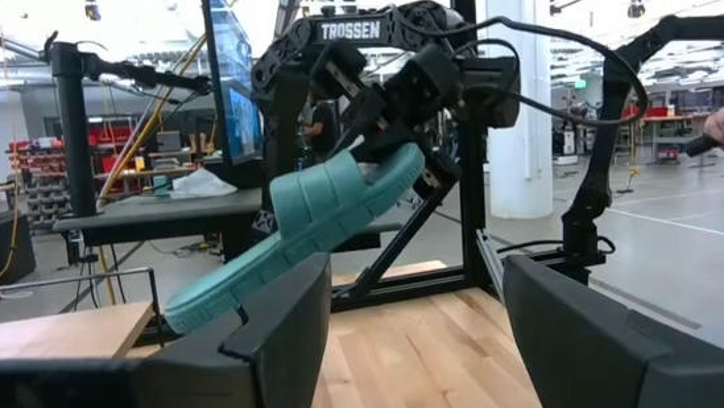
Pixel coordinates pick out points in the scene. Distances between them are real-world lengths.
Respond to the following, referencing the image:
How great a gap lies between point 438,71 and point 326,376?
39.6 cm

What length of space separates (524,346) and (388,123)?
327mm

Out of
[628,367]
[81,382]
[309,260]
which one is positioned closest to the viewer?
[81,382]

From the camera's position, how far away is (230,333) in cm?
6.6

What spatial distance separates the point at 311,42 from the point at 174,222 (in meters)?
0.633

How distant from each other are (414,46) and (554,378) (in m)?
0.451

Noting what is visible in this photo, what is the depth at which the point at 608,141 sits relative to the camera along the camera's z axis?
2.297 feet

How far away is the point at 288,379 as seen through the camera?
74mm

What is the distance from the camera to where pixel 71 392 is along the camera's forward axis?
0.121 feet

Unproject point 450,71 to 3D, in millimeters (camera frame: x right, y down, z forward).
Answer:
(82, -121, 388)

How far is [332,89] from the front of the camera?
0.446 m

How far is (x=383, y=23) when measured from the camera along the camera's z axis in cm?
50.6

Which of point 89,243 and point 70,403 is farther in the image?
point 89,243

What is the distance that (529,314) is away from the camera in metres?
0.090

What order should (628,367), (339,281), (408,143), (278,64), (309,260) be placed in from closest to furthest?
(628,367) → (309,260) → (408,143) → (278,64) → (339,281)

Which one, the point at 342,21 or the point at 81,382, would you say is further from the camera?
the point at 342,21

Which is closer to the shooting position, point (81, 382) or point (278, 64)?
point (81, 382)

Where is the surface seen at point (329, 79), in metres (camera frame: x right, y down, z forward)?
(-0.034, -0.128, 0.441)

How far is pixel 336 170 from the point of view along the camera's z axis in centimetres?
35.2

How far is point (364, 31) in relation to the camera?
1.709 ft

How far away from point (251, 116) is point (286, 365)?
117.1 cm

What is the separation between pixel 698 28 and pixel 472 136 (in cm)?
38.3

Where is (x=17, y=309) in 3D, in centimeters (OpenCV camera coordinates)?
(-225.8, 69.2, 288.4)
